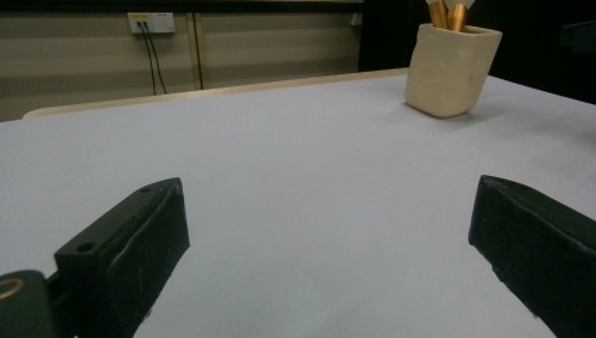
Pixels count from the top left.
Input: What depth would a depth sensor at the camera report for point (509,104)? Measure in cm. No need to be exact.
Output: 47 cm
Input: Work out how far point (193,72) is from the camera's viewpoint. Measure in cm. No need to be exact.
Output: 145 cm
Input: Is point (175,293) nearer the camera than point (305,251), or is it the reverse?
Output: point (175,293)
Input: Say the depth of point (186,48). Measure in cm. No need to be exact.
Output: 138 cm
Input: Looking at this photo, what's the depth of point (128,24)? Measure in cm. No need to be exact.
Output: 122 cm
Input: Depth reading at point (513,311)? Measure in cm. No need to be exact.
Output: 17 cm
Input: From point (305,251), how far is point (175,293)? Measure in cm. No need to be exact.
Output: 8 cm
